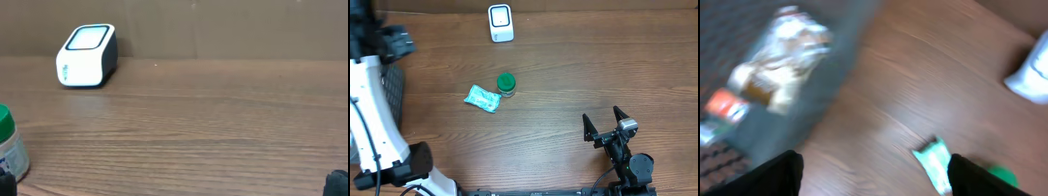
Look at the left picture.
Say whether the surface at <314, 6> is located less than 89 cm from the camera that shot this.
Yes.
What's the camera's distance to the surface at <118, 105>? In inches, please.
~20.5 in.
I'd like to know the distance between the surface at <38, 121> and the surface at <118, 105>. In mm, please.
~128 mm.
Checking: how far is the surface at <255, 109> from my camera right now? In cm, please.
~46.1 cm.
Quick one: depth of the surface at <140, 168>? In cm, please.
~38.3 cm.
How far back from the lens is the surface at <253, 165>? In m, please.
~0.365 m.
